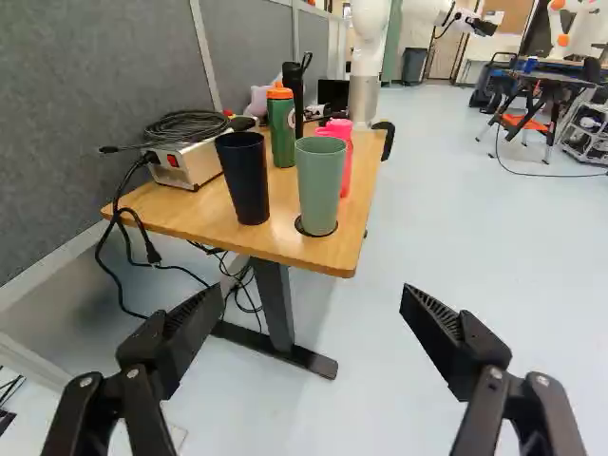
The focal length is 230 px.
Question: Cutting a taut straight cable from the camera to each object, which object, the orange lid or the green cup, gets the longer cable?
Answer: the orange lid

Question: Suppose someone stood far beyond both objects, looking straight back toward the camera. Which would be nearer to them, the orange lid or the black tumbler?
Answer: the orange lid

